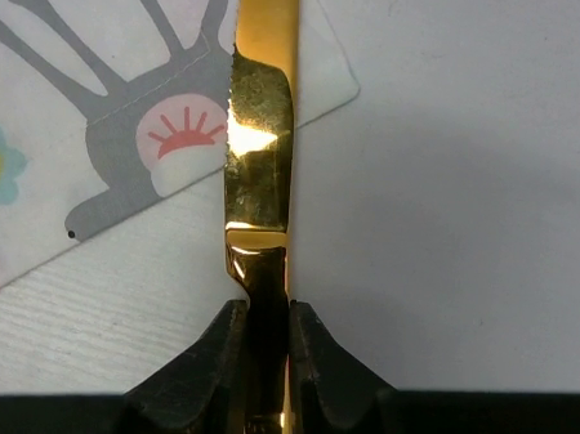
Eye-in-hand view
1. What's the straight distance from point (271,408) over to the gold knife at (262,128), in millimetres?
80 millimetres.
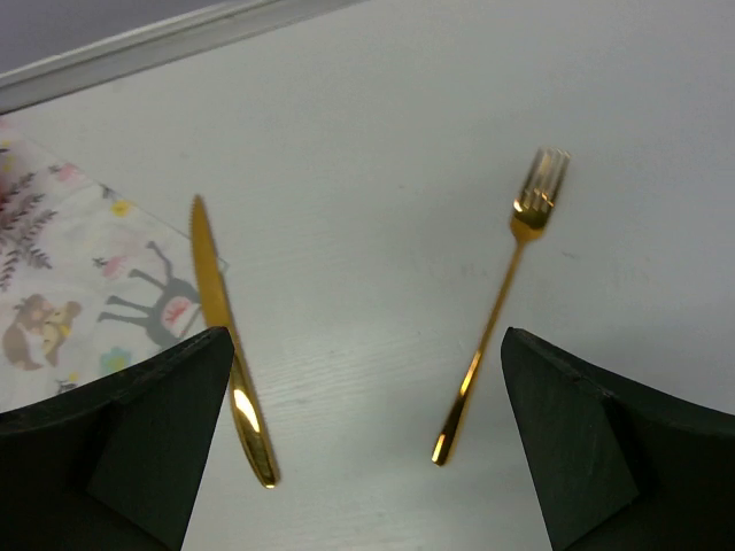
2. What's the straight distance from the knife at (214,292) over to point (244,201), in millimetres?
71 millimetres.
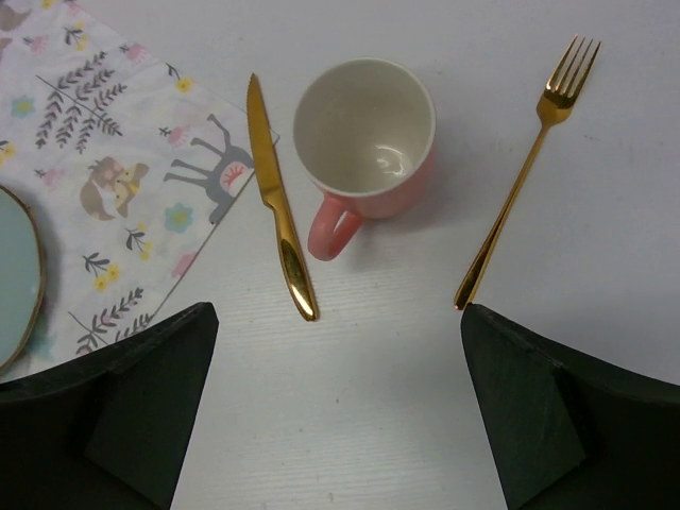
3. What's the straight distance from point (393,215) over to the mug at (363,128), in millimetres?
70 millimetres.
